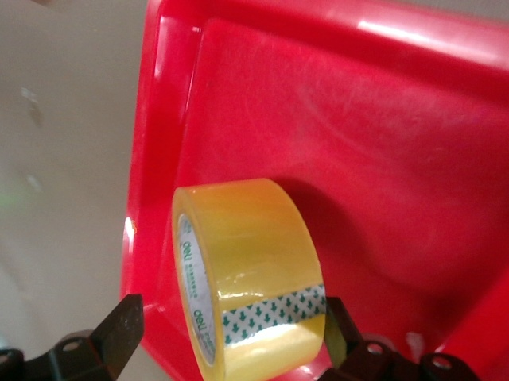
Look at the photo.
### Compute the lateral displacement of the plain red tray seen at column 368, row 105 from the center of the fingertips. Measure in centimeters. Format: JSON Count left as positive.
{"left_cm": -6.8}

